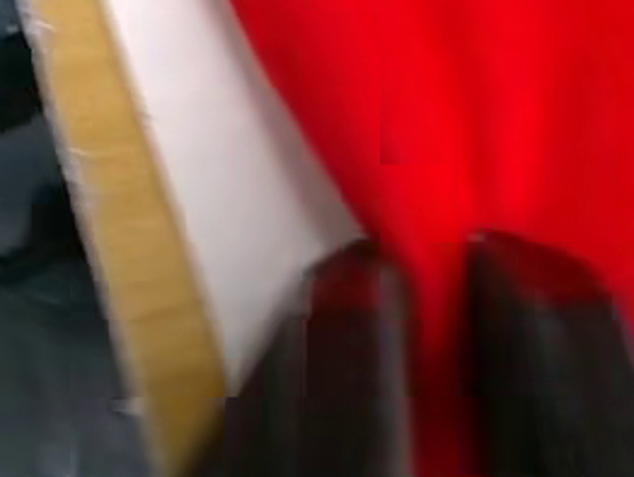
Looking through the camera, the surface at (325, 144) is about 104 millimeters away.
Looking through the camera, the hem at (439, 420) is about 90 millimeters away.
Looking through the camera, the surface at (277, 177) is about 104 millimeters away.
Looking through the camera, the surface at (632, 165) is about 102 millimeters away.
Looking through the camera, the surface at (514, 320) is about 76 millimeters away.
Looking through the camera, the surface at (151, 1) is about 113 millimeters away.
